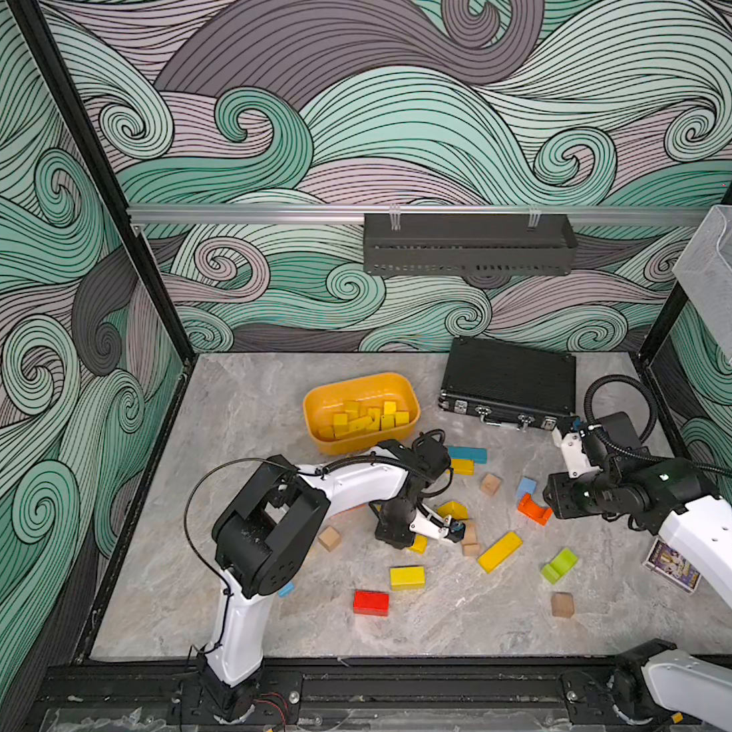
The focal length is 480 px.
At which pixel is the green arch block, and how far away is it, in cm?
(557, 568), 86.7 cm
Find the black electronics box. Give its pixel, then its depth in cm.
(477, 372), 115.3 cm
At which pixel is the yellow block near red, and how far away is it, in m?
(400, 578), 0.848 m
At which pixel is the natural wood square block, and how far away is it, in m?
(490, 484), 0.973 m
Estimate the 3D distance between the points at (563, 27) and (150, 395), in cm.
106.7
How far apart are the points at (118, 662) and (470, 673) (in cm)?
57.5
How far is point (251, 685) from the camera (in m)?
0.661
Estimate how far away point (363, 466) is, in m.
0.624
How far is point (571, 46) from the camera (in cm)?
77.3
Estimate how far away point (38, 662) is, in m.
0.761
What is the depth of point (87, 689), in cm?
76.3
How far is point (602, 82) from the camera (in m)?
0.817
